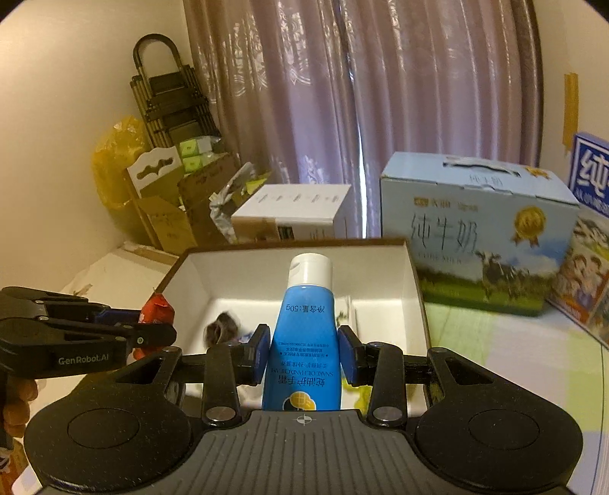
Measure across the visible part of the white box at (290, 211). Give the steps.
Real span ≈ 20.4 cm
Edge pixels: (233, 214), (351, 209)
Span in pixels = √((351 − 233)² + (214 − 209)²) = 118 px
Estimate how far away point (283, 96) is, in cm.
134.2
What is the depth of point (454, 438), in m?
0.045
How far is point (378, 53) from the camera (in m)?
0.980
